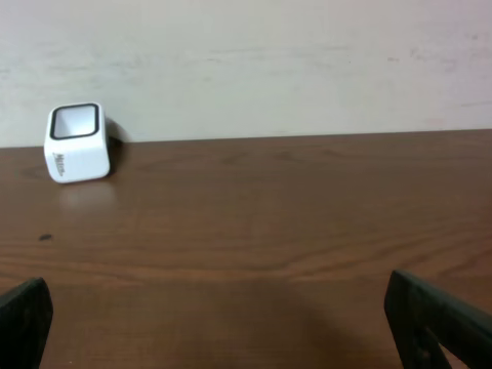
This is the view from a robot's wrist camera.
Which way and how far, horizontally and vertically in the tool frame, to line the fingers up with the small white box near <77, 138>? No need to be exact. left: 20 cm, down: 7 cm
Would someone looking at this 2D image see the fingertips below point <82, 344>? no
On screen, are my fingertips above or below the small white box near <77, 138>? below
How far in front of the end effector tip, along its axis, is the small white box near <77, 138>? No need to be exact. 38 cm
